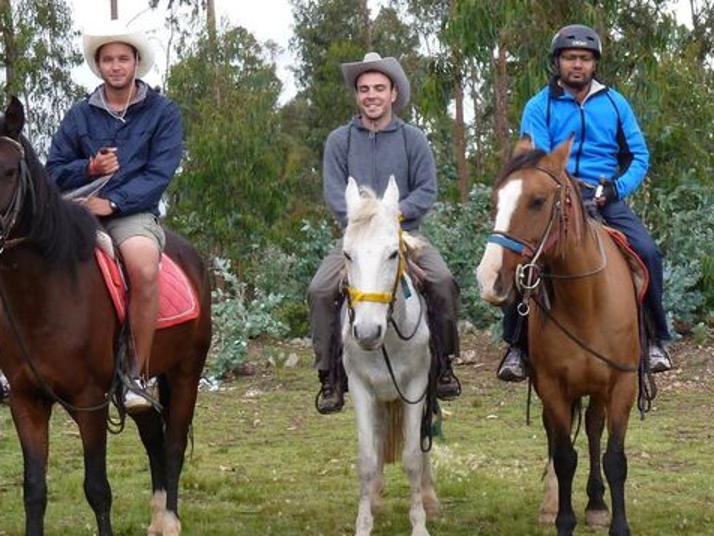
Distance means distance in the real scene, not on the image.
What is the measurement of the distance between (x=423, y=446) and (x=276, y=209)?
13293 mm

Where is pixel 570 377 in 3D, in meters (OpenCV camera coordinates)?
(1.15, 0.59, 7.09)

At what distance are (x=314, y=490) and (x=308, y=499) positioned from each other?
32cm

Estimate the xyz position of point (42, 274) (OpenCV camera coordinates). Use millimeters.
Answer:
(-1508, 29, 6232)

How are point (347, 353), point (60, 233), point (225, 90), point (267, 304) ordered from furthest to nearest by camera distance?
point (225, 90) > point (267, 304) > point (347, 353) > point (60, 233)

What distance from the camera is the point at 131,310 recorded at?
6.72 meters

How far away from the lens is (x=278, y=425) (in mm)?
12598

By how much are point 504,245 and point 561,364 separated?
887mm

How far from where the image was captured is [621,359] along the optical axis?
279 inches

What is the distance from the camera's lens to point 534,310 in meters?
7.14

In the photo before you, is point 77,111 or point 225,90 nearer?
point 77,111

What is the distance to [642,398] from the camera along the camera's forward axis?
25.0 ft

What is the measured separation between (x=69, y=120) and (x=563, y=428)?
3185 mm

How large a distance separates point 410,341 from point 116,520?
2471 mm

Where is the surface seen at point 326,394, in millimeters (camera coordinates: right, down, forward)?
(-185, 750, 7779)

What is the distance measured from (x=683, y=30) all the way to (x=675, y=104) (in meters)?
3.48

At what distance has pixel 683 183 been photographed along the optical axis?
17.2 meters

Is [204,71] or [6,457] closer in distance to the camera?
[6,457]

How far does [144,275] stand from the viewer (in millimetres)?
6776

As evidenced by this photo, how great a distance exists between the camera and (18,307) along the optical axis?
20.5ft

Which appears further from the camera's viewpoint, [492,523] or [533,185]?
[492,523]

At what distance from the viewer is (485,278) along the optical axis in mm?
6508

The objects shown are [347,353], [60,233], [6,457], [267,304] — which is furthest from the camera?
[267,304]
